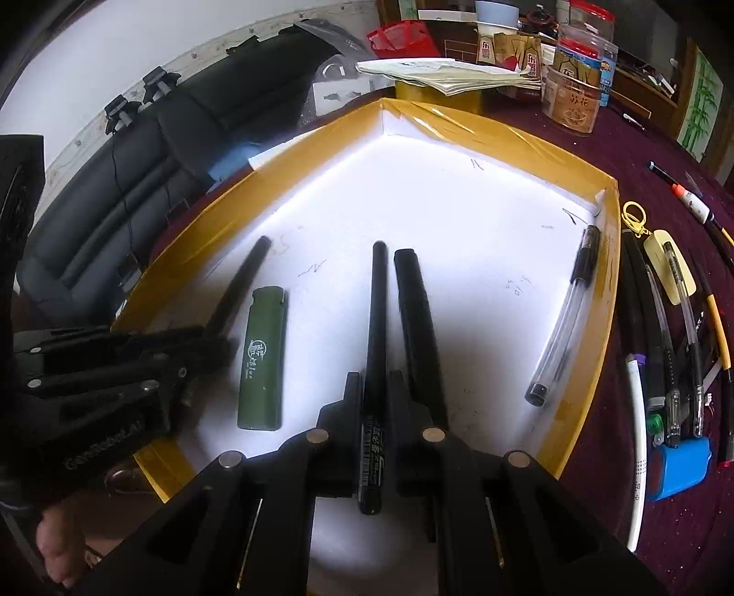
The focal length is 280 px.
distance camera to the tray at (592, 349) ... 9.5cm.
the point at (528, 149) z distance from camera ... 17.4cm.
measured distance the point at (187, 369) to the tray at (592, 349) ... 18.5cm.
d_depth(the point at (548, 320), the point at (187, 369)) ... 2.3cm.
